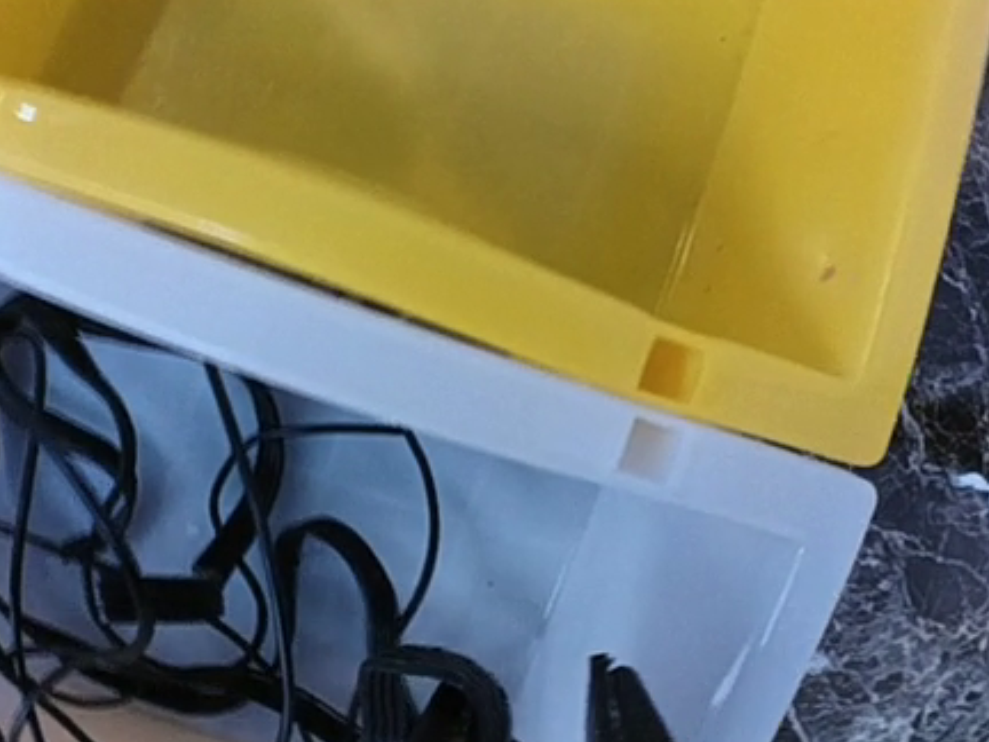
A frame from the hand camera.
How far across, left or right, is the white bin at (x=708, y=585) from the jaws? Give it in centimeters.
2.5 centimetres to the right
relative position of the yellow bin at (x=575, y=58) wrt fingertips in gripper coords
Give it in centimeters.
0.7 centimetres to the right, 6.4 centimetres up and 10.8 centimetres forward
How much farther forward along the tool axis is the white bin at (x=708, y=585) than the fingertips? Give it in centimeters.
1.9 centimetres
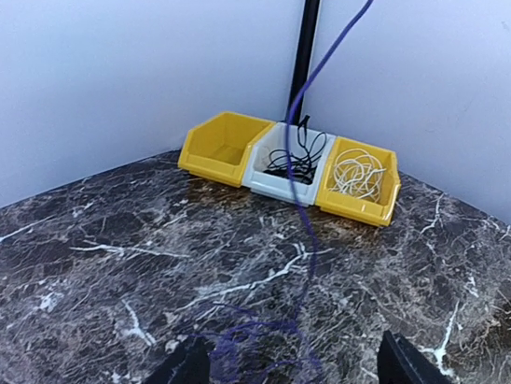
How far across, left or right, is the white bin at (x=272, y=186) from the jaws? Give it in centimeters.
2.8 centimetres to the left
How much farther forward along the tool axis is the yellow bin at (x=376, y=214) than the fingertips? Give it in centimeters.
35.1 centimetres
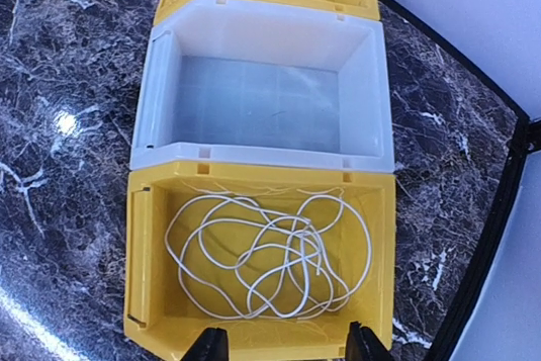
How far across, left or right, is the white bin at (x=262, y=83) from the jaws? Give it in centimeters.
2.2 centimetres to the left
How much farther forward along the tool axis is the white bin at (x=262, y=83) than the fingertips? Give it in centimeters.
23.9 centimetres
